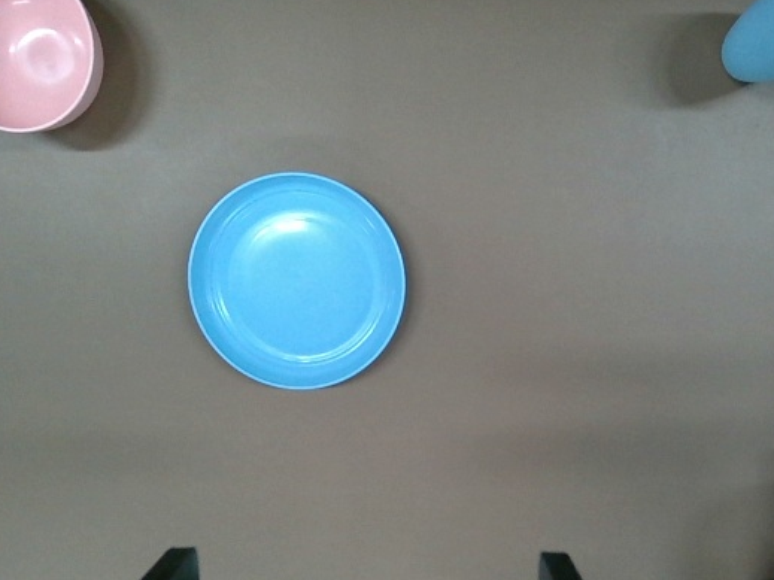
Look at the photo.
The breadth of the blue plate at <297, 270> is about 8 in.
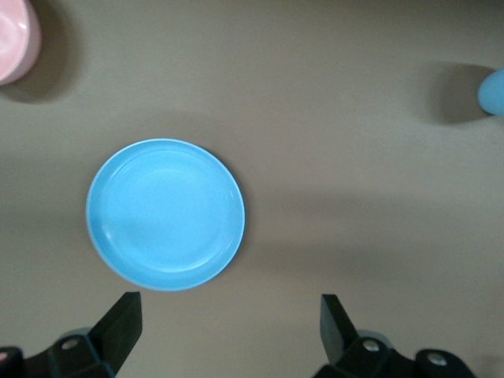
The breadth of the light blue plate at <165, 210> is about 8 in.
